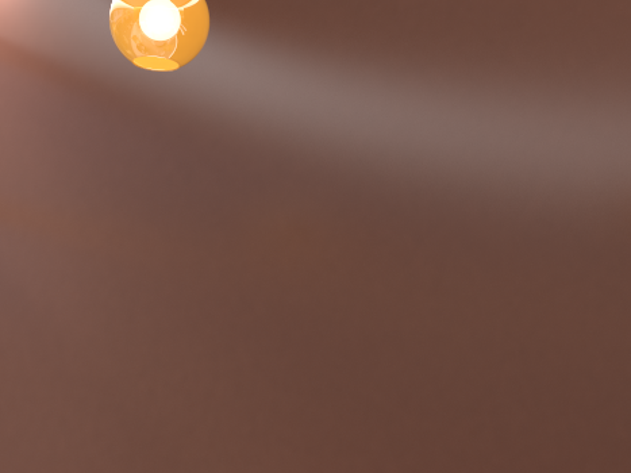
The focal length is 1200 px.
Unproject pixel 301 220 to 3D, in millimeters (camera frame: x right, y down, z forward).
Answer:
(-57, -63, 4976)

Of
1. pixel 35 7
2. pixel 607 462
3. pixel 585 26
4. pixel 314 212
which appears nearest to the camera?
pixel 607 462

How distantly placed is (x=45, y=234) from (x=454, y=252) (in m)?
2.29

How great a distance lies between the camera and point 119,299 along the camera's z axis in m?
5.50

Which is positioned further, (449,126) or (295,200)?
(295,200)

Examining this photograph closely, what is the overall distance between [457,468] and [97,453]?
1867 millimetres

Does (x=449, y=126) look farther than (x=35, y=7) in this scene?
No

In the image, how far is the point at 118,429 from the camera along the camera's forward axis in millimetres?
5357

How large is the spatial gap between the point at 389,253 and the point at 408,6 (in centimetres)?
100

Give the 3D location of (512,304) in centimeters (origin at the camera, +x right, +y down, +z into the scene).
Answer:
(70, 24, 426)

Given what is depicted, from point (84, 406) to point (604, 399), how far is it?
256 centimetres

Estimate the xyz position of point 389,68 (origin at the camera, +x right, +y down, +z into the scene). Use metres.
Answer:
(0.30, -0.67, 4.84)

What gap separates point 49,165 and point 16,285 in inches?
24.2

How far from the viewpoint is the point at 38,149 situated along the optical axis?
597cm

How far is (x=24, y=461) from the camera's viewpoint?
18.5 feet

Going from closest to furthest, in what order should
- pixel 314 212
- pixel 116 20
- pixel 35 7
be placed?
pixel 116 20
pixel 314 212
pixel 35 7

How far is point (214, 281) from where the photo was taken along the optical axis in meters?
5.20

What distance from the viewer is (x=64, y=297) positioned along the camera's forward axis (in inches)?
224

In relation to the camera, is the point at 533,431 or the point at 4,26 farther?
the point at 4,26

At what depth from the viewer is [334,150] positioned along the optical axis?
494cm

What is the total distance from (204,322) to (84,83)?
147cm

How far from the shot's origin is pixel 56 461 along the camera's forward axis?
5530 mm

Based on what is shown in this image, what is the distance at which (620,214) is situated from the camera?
4025 millimetres
